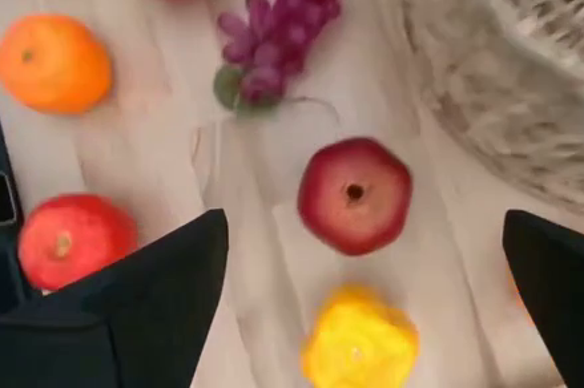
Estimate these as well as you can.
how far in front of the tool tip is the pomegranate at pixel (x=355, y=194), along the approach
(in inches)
5.9
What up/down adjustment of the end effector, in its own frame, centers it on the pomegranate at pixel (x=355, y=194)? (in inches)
down by 2.6
